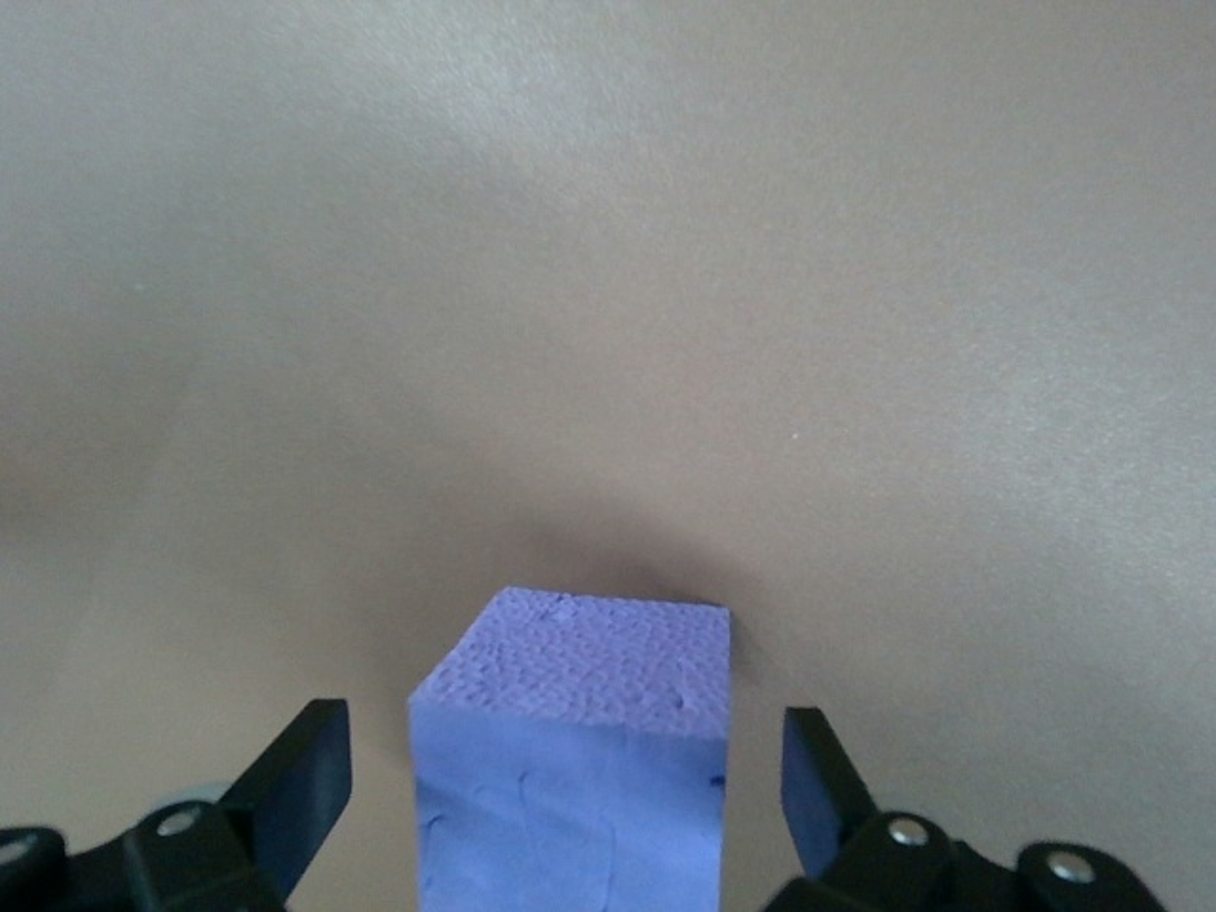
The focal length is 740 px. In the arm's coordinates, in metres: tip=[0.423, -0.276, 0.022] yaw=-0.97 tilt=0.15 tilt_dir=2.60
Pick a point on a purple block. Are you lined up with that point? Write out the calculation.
Purple block: pixel (576, 759)
Going straight down, the gripper lands at: (567, 742)
Error right in the image: about 0.009 m
Error up in the image: about 0.016 m, after correcting for the viewing angle (in raw pixels, the point is below the landing spot)
Image right, in the arm's axes = (cos(yaw), sin(yaw)) = (cos(-0.97), sin(-0.97)) = (0.565, -0.825)
Image up, in the arm's axes = (-sin(yaw), cos(yaw)) = (0.825, 0.565)
Move = error right * image right + error up * image up = 0.009 * (0.565, -0.825) + 0.016 * (0.825, 0.565) = (0.018, 0.002) m
New position = tip + move = (0.423, -0.276) + (0.018, 0.002) = (0.441, -0.274) m
Length of the move = sqrt(0.018^2 + 0.002^2) = 0.018 m
Lined up (within 0.02 m)? 0.018 < 0.02, so yes
